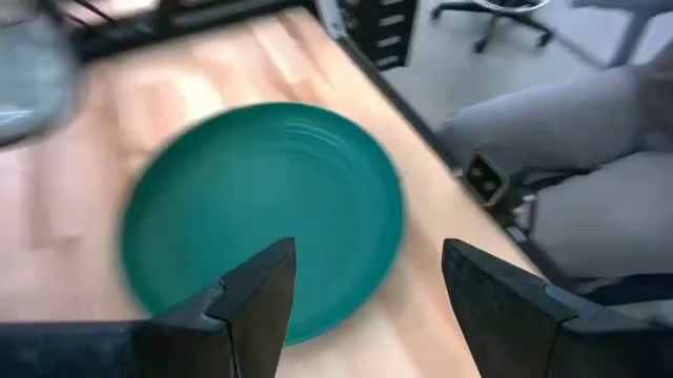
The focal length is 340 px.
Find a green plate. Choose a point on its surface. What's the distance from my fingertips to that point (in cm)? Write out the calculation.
Where the fingertips would meet: at (371, 251), depth ≈ 11.0 cm
Green plate: at (277, 172), depth ≈ 34.5 cm
Ahead = object depth - fingertip depth = 34.5 - 11.0 = 23.5 cm
Right of the fingertips ≈ -7.3 cm
Down from the fingertips ≈ -3.9 cm
Distance = √(ahead² + right² + down²) = √(23.5² + (-7.3)² + (-3.9)²) = 24.9 cm
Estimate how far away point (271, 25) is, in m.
0.520
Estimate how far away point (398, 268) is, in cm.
30.5
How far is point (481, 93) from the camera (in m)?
1.658
